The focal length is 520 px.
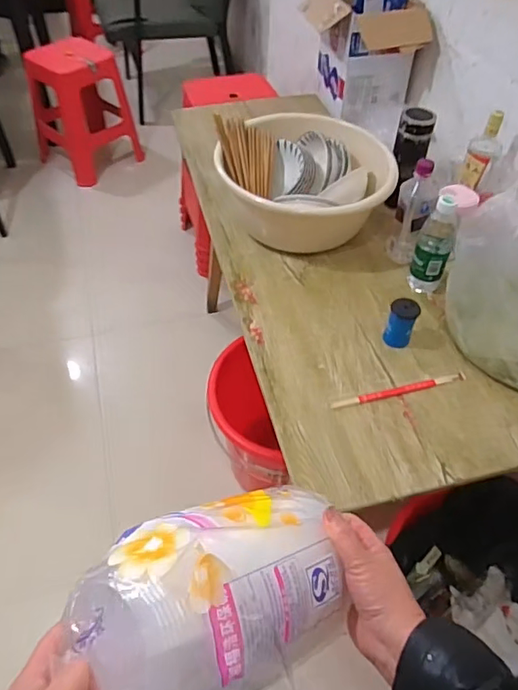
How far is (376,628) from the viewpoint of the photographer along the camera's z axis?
1.363 ft

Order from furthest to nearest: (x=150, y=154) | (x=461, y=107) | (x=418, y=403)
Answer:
(x=150, y=154) > (x=461, y=107) > (x=418, y=403)

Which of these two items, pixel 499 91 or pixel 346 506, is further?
pixel 499 91

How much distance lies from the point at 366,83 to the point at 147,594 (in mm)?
1313

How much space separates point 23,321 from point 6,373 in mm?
240

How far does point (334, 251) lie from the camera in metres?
1.072

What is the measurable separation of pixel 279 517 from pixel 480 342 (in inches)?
21.53

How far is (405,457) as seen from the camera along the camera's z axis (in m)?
0.766

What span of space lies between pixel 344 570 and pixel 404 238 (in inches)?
28.74

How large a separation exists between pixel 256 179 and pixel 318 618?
859 millimetres

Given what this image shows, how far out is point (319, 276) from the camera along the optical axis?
3.349ft

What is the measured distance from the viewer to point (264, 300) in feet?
3.181

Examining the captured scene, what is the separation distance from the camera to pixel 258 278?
100.8 centimetres

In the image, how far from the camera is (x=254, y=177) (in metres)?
1.063

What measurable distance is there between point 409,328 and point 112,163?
7.333 ft

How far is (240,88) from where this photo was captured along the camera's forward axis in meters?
1.832

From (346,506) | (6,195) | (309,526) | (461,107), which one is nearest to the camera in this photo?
(309,526)

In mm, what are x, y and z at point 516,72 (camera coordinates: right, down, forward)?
(501, -530, 1020)

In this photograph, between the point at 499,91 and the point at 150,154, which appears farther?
the point at 150,154

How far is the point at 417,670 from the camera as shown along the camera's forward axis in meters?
0.383

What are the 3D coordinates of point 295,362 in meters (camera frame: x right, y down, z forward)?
(0.061, 0.029, 0.877)

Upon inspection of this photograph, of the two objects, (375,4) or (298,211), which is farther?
(375,4)

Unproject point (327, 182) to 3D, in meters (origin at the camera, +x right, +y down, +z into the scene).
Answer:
(0.140, -0.335, 1.077)
